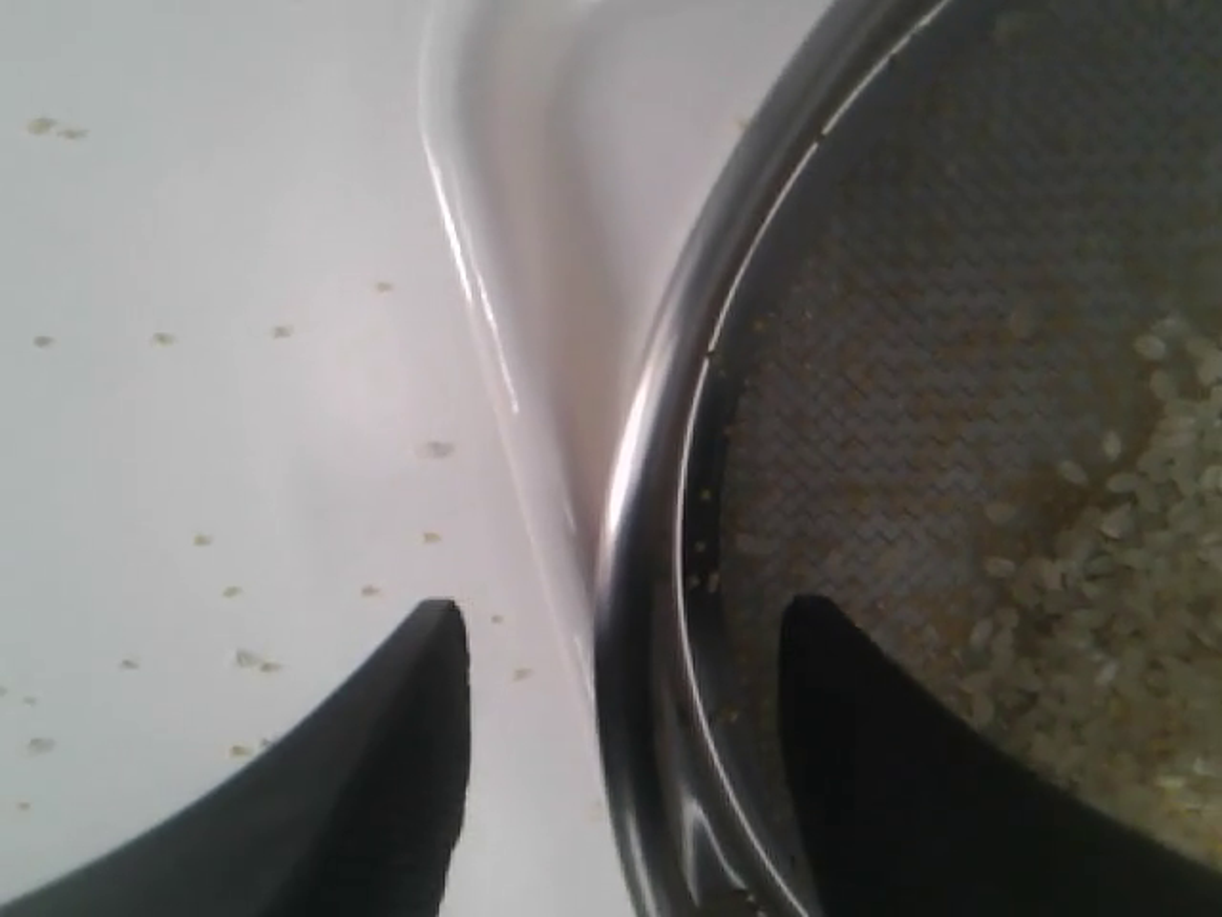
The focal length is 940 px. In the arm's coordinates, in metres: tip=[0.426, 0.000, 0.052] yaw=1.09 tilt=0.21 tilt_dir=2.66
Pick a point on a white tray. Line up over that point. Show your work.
White tray: at (506, 211)
Going straight down, the gripper lands at: (619, 621)
Error right in the picture ≈ -0.018 m
Error up in the picture ≈ 0.059 m
Picture right, in the arm's axes = (cos(yaw), sin(yaw)) = (cos(1.09), sin(1.09)) = (0.462, 0.887)
Picture up, in the arm's axes = (-sin(yaw), cos(yaw)) = (-0.887, 0.462)
Move = error right × picture right + error up × picture up = -0.018 × (0.462, 0.887) + 0.059 × (-0.887, 0.462) = (-0.061, 0.011) m
New position = tip + move = (0.426, 0.000) + (-0.061, 0.011) = (0.365, 0.011) m
Distance to move = √((-0.061)² + 0.011²) = 0.062 m
Lined up before moving (within 0.02 m)? 0.062 ≥ 0.02, so no
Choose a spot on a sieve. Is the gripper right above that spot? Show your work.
Sieve: at (659, 495)
Going straight down, the gripper lands at: (619, 621)
Error right in the picture ≈ 0.005 m
Error up in the picture ≈ 0.018 m
Picture right, in the arm's axes = (cos(yaw), sin(yaw)) = (cos(1.09), sin(1.09)) = (0.462, 0.887)
Picture up, in the arm's axes = (-sin(yaw), cos(yaw)) = (-0.887, 0.462)
Move = error right × picture right + error up × picture up = 0.005 × (0.462, 0.887) + 0.018 × (-0.887, 0.462) = (-0.014, 0.013) m
New position = tip + move = (0.426, 0.000) + (-0.014, 0.013) = (0.412, 0.013) m
Distance to move = √((-0.014)² + 0.013²) = 0.019 m
Lined up (within 0.02 m)? 0.019 < 0.02, so yes
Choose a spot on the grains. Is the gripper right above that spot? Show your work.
Grains: at (1137, 575)
Going straight down, the gripper lands at: (619, 621)
Error right in the picture ≈ 0.075 m
Error up in the picture ≈ 0.006 m
Picture right, in the arm's axes = (cos(yaw), sin(yaw)) = (cos(1.09), sin(1.09)) = (0.462, 0.887)
Picture up, in the arm's axes = (-sin(yaw), cos(yaw)) = (-0.887, 0.462)
Move = error right × picture right + error up × picture up = 0.075 × (0.462, 0.887) + 0.006 × (-0.887, 0.462) = (0.029, 0.069) m
New position = tip + move = (0.426, 0.000) + (0.029, 0.069) = (0.455, 0.069) m
Distance to move = √(0.029² + 0.069²) = 0.075 m
Lined up (within 0.02 m)? 0.075 ≥ 0.02, so no
